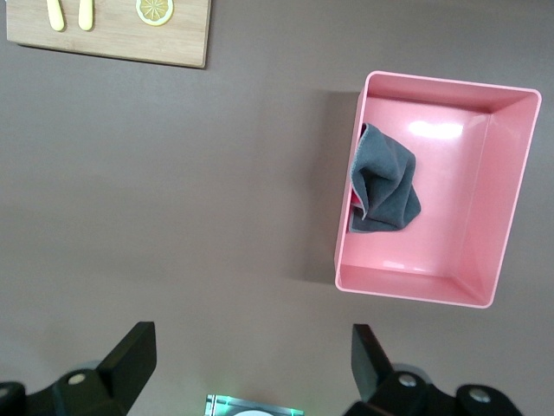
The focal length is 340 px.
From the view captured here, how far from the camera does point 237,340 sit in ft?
2.096

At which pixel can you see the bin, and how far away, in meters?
(459, 198), 0.578 meters

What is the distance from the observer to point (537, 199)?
0.572 meters

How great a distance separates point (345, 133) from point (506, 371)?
53.9 centimetres

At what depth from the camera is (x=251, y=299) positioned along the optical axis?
2.047 ft

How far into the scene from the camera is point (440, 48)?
21.27 inches

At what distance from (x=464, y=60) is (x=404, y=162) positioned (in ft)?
0.666

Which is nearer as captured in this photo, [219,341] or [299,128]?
[299,128]

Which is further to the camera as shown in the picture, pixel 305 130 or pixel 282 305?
pixel 282 305

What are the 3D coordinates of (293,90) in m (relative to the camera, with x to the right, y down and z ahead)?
(0.025, -0.199, 0.560)

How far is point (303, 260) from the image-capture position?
1.994 ft

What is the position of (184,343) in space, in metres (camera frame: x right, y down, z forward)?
(-0.183, 0.259, 0.645)

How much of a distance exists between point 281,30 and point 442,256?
1.559 ft

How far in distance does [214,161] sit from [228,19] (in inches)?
9.17

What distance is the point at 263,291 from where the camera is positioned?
0.620 meters

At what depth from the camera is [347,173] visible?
57.9cm

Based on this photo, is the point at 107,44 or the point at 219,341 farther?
the point at 219,341

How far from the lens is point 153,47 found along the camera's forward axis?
547mm
